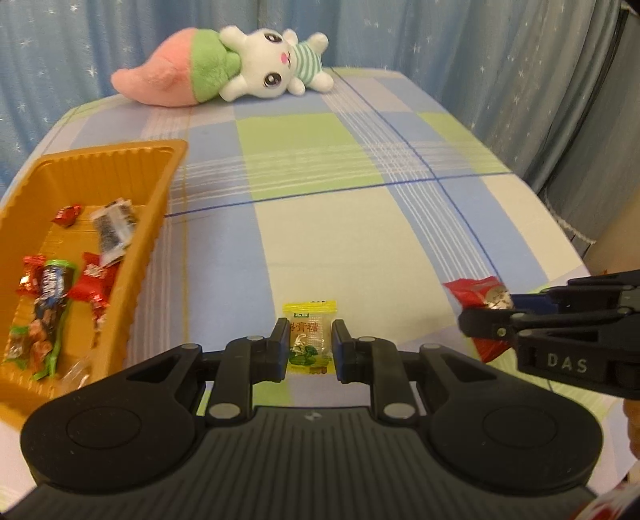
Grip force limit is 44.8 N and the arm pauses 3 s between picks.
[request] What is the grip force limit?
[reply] The grip force limit is 44.8 N.
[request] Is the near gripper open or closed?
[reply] Partly open, around a packet
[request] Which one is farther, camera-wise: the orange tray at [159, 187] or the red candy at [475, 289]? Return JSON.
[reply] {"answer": "orange tray"}
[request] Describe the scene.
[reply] A table with a checked cloth stands in front of blue curtains, with a plush toy at its far end. An orange tray holding wrapped snacks is on the left. A black gripper in the foreground has a yellow packet between its jaws, and another gripper on the right is at a red packet.
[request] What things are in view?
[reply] An orange tray of wrapped snacks, a plush toy, a yellow packet, a red packet, two black grippers, a checked cloth and blue curtains are in view.
